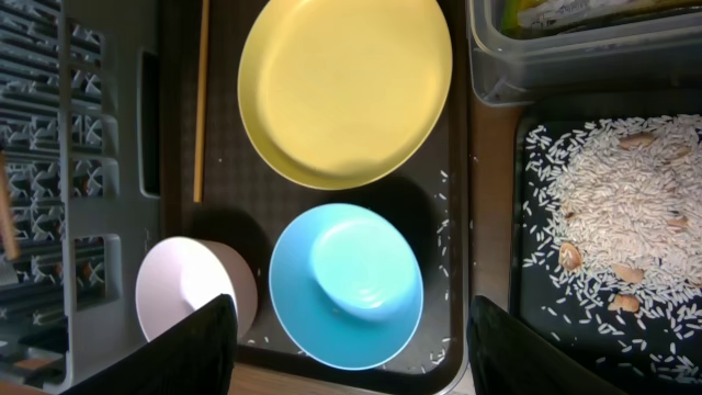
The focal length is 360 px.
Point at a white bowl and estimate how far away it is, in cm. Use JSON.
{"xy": [193, 269], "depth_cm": 34.7}
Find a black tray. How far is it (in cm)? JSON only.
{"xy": [255, 201], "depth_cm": 33.7}
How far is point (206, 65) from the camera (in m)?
0.36
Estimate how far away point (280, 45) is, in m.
0.32
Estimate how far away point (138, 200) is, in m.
0.35
